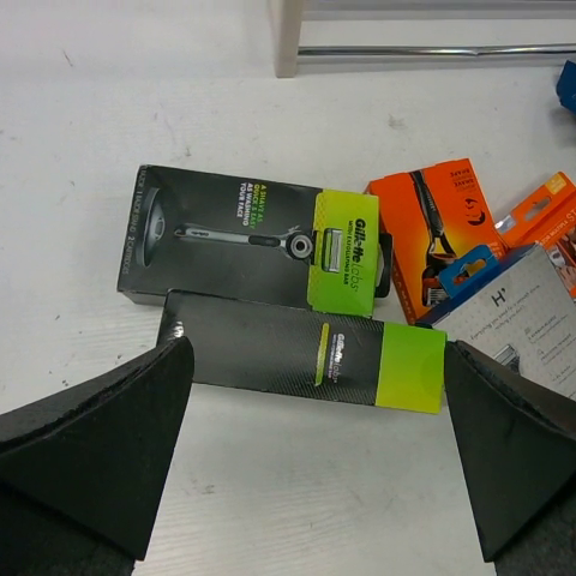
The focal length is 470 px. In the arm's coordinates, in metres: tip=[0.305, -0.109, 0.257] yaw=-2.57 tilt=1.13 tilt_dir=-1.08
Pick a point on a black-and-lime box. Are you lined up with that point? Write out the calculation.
Black-and-lime box: pixel (216, 234)
Where the gripper would land, going straight down: (289, 376)
Error right in the picture: about -0.053 m
Error up in the picture: about 0.102 m
Picture right, in the arm's axes = (cos(yaw), sin(yaw)) = (cos(-2.57), sin(-2.57)) = (-0.841, -0.541)
Picture up, in the arm's axes = (-sin(yaw), cos(yaw)) = (0.541, -0.841)
Move = error right * picture right + error up * picture up = -0.053 * (-0.841, -0.541) + 0.102 * (0.541, -0.841) = (0.100, -0.057) m
Goal = tip + move = (0.305, -0.109) + (0.100, -0.057) = (0.405, -0.166) m
Distance to move = sqrt(0.100^2 + (-0.057)^2) = 0.115 m
Lined up (within 0.02 m)? 0.115 >= 0.02, so no
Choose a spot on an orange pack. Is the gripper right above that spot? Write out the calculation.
Orange pack: pixel (436, 213)
Where the gripper would land, going straight down: (289, 376)
Error right in the picture: about 0.125 m
Error up in the picture: about 0.145 m
Picture right, in the arm's axes = (cos(yaw), sin(yaw)) = (cos(-2.57), sin(-2.57)) = (-0.841, -0.541)
Picture up, in the arm's axes = (-sin(yaw), cos(yaw)) = (0.541, -0.841)
Move = error right * picture right + error up * picture up = 0.125 * (-0.841, -0.541) + 0.145 * (0.541, -0.841) = (-0.027, -0.190) m
Goal = tip + move = (0.305, -0.109) + (-0.027, -0.190) = (0.278, -0.299) m
Distance to move = sqrt((-0.027)^2 + (-0.190)^2) = 0.192 m
Lined up (within 0.02 m)? 0.192 >= 0.02, so no
